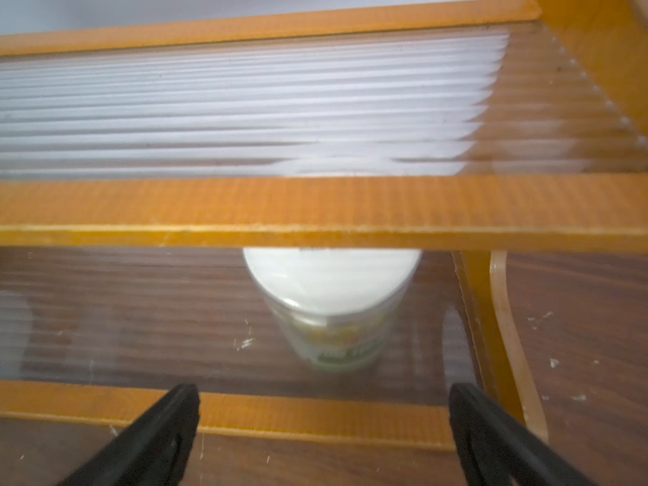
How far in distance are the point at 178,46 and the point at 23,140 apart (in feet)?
0.279

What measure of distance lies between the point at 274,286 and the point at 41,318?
26.2 centimetres

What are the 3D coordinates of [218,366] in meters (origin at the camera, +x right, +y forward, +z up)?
(-0.080, 0.201, -0.087)

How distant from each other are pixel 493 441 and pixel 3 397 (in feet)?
0.977

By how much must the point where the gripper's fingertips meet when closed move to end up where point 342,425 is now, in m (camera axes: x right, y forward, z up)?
(0.016, 0.070, -0.051)

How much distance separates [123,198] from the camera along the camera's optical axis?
0.251 ft

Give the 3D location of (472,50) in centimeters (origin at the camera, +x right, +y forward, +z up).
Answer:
(6.5, 12.4, 7.9)

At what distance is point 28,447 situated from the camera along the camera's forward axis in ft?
0.585

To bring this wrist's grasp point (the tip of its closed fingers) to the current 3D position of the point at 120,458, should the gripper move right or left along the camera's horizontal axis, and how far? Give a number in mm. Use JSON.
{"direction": "left", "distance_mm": 46}

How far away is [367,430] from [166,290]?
0.196m

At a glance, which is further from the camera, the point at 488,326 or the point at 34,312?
the point at 34,312

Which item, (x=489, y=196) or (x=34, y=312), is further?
(x=34, y=312)

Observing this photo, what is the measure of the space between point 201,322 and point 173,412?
15.4 centimetres

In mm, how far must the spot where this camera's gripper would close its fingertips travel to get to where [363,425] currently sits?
90

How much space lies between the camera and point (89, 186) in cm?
8.0

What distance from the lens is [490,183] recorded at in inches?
2.98

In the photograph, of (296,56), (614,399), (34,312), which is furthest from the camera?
(34,312)

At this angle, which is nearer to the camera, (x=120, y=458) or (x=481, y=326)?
(x=120, y=458)

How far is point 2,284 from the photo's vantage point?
24.8 cm

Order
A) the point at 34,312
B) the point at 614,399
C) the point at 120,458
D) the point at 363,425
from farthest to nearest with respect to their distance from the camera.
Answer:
the point at 34,312 → the point at 614,399 → the point at 363,425 → the point at 120,458

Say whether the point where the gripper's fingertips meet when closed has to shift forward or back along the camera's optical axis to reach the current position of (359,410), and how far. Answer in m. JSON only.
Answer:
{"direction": "forward", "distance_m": 0.074}

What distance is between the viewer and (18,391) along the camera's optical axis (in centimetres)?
18.1

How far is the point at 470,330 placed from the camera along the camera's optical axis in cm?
21.5

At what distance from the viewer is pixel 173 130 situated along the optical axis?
0.101m

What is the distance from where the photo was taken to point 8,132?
4.09 inches

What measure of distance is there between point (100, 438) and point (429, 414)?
8.77 inches

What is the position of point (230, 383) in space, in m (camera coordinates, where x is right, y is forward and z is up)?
(-0.069, 0.194, -0.096)
